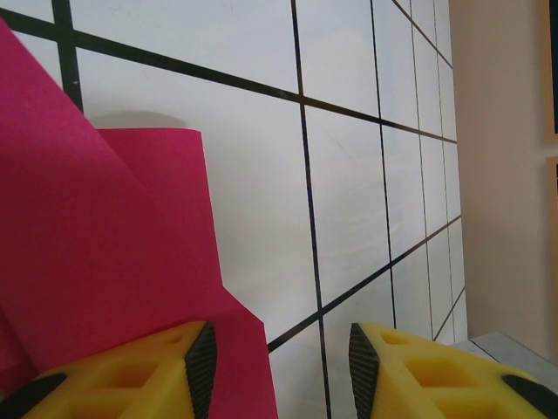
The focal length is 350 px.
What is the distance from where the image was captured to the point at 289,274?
146 millimetres

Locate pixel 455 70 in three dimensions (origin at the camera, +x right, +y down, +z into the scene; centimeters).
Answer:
(26.5, -21.0, 50.8)

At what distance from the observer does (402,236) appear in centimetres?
26.7

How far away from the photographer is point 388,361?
6.9 centimetres

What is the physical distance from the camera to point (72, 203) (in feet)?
0.236

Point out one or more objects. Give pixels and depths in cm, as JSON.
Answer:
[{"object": "paper", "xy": [105, 244], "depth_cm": 7.6}]

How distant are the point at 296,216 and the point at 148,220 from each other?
0.078 metres

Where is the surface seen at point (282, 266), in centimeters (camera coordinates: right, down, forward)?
(0.2, 2.2, 14.1)

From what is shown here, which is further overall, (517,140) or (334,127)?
(517,140)

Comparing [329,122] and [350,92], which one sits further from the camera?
[350,92]

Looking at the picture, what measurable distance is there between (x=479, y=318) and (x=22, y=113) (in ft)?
2.047

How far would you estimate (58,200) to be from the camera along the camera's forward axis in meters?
0.070

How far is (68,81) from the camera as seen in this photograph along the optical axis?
3.09 inches

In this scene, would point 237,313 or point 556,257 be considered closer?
point 237,313

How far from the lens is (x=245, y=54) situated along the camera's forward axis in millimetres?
128

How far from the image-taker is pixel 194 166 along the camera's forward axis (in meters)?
0.101

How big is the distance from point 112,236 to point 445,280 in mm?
385

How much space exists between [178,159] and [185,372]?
0.177 feet
